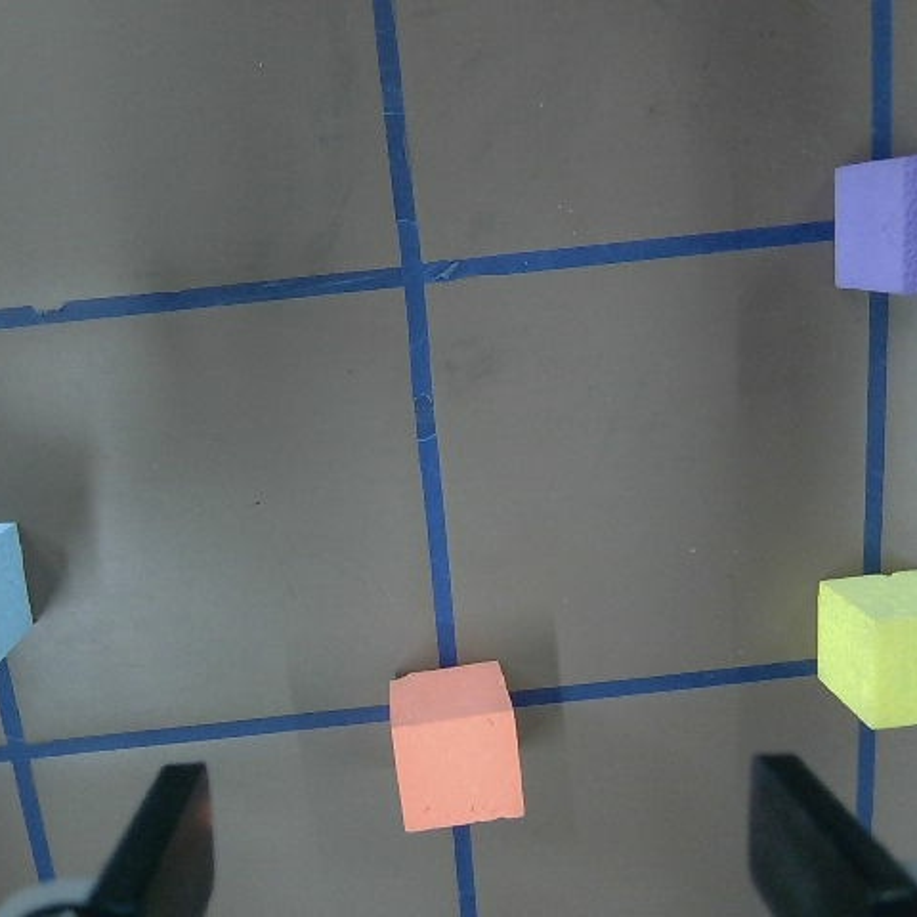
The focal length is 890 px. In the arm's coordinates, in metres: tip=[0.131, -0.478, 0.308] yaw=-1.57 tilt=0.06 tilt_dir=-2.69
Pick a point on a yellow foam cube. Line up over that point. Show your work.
Yellow foam cube: at (904, 639)
Going straight down, the gripper lands at: (417, 472)
Gap right in the picture: about 0.234 m
Gap up in the picture: about -0.078 m
Picture right, in the arm's axes = (cos(yaw), sin(yaw)) = (cos(-1.57), sin(-1.57)) = (0.001, -1.000)
Picture up, in the arm's axes = (-sin(yaw), cos(yaw)) = (1.000, 0.001)
Move = gap right * picture right + gap up * picture up = 0.234 * (0.001, -1.000) + (-0.078) * (1.000, 0.001) = (-0.078, -0.234) m
New position = tip + move = (0.131, -0.478) + (-0.078, -0.234) = (0.053, -0.712) m
Length of the move = sqrt((-0.078)^2 + (-0.234)^2) = 0.247 m
Already lined up (within 0.02 m)? 0.247 >= 0.02, so no
